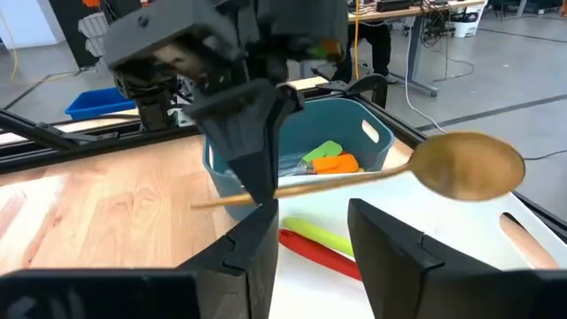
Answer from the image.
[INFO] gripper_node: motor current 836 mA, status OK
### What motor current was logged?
836 mA

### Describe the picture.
A black robot gripper holds a wooden spoon above a work surface with colourful utensils and a bin, in a room with a grey floor.

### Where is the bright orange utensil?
The bright orange utensil is in the teal bin.

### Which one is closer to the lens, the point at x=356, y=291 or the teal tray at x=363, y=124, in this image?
The point at x=356, y=291.

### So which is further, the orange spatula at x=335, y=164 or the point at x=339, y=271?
The orange spatula at x=335, y=164.

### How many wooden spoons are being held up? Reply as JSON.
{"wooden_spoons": 1}

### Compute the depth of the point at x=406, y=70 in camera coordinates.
~2.914 m.

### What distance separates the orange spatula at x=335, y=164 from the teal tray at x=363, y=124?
~0.068 m.

